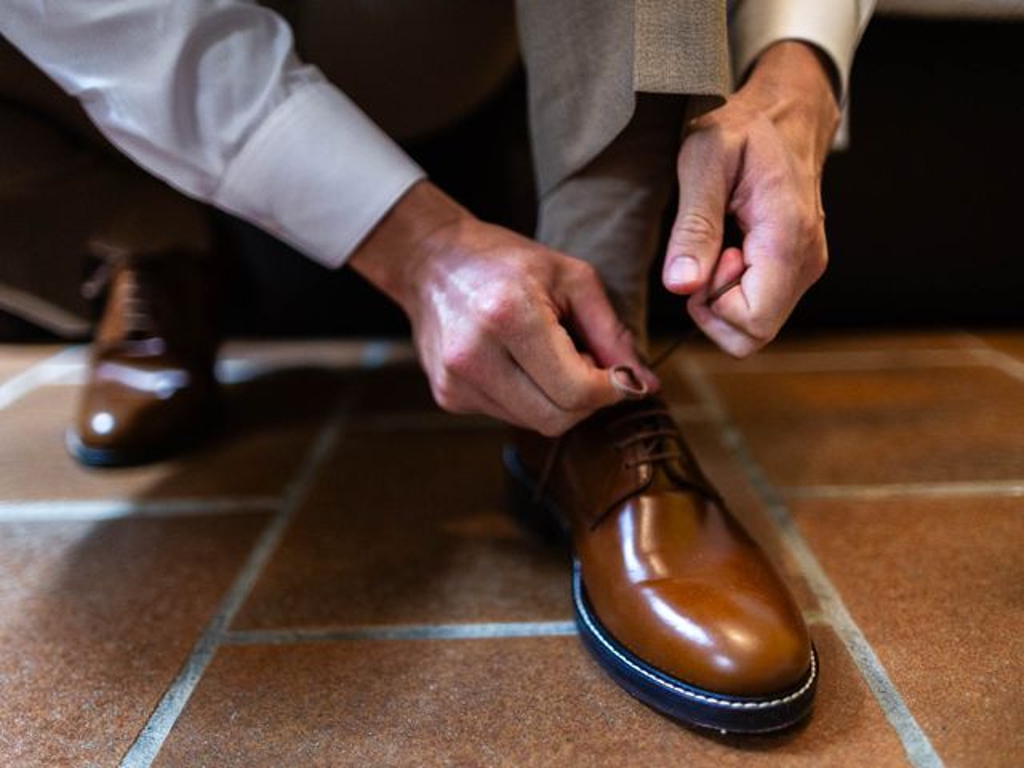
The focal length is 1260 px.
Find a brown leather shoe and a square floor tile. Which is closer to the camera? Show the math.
Brown leather shoe: at (666, 573), depth ≈ 61.8 cm
Square floor tile: at (439, 540), depth ≈ 75.8 cm
Comparison: 61.8 < 75.8
Closer to the camera: brown leather shoe
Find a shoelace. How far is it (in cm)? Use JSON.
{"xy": [648, 434], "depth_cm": 66.5}
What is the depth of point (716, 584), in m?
0.608
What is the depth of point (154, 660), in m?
0.648
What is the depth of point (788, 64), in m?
0.673
